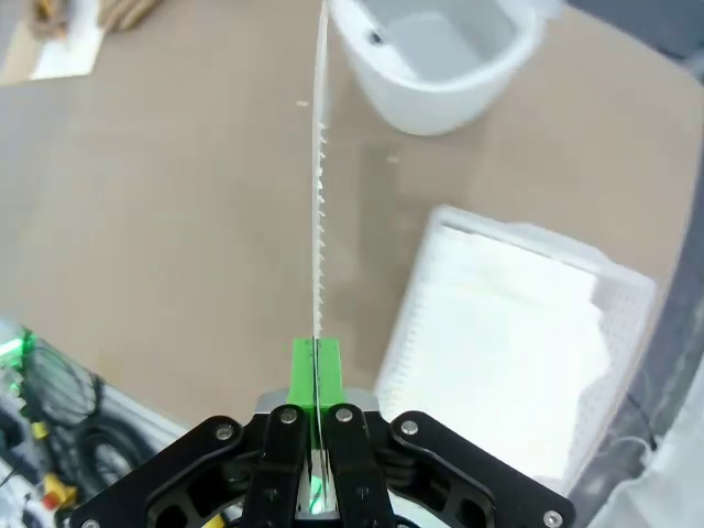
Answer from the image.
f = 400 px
Quick one: depth of pixel (391,370)?
Answer: 37.0 centimeters
Quick one: depth of pixel (615,124)?
Answer: 33.3 centimeters
Quick one: depth of pixel (482,388)?
Answer: 36.0 centimeters
Quick one: depth of pixel (673,265)?
Answer: 34.2 centimeters
